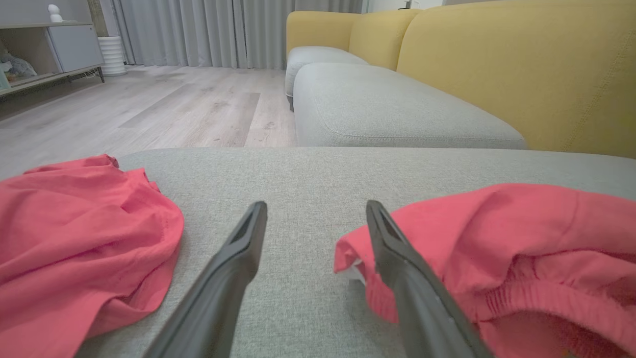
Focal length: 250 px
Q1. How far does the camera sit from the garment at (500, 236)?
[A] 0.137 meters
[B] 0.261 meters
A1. A

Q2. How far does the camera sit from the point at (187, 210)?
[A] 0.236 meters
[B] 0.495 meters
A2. A

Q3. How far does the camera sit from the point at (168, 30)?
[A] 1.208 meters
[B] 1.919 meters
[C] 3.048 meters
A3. C

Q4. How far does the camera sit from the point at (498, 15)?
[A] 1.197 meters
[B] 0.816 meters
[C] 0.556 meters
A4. B

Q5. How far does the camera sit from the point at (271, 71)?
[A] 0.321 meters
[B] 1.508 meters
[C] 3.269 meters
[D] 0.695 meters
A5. C

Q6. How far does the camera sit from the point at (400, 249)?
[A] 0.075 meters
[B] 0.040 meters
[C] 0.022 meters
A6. A

